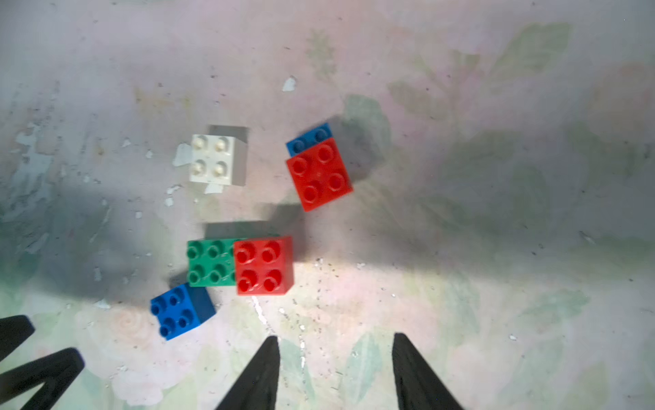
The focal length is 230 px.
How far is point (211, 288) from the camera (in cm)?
18.8
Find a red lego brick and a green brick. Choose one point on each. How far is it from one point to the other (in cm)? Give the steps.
Red lego brick: at (317, 168), depth ≈ 13.5 cm
Green brick: at (210, 254), depth ≈ 16.3 cm
Offset across the image ≈ 9.3 cm
Depth offset = 16.3 - 13.5 = 2.8 cm
Total distance = √(offset across the image² + depth offset²) = √(9.3² + 2.8²) = 9.7 cm
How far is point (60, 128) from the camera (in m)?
0.206
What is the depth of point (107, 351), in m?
0.203
